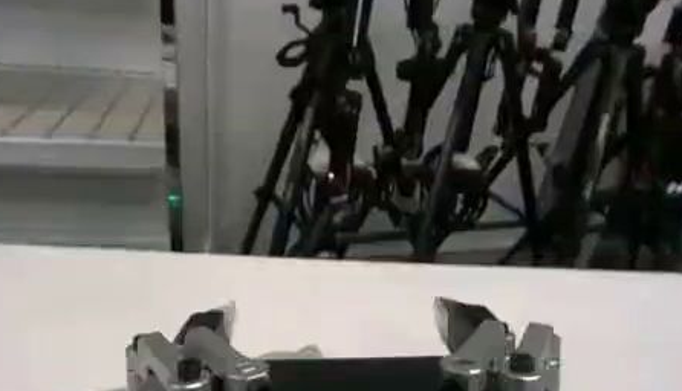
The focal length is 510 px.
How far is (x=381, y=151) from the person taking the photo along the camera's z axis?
89.4 cm

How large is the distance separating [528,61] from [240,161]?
70.4cm

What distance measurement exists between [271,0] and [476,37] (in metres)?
0.501

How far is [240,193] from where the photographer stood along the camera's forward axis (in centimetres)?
131.6

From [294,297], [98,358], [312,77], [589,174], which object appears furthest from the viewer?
[589,174]

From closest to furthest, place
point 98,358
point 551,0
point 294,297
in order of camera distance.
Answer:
point 98,358 → point 294,297 → point 551,0

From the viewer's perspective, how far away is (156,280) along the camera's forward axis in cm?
35.0

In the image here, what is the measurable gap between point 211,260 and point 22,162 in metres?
0.467

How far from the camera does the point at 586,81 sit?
1021 millimetres

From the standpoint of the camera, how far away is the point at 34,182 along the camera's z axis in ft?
3.258

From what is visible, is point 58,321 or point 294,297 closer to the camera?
point 58,321

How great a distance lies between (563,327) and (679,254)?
2.768ft

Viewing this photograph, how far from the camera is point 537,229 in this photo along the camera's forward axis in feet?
3.565

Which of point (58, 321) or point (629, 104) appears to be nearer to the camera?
point (58, 321)

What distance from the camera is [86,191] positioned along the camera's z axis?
40.16 inches

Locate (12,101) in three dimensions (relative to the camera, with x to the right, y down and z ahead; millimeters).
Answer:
(-550, -157, 831)

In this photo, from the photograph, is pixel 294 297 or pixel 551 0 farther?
pixel 551 0

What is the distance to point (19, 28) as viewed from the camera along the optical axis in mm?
958

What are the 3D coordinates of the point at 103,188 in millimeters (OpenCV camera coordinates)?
(-491, -14, 1028)

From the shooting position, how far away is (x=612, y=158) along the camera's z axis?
0.967 m

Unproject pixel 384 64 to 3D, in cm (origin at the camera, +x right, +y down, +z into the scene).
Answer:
(10.6, -32.2, 126.3)

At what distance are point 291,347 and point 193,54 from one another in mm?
888

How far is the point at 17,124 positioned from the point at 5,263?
0.502m
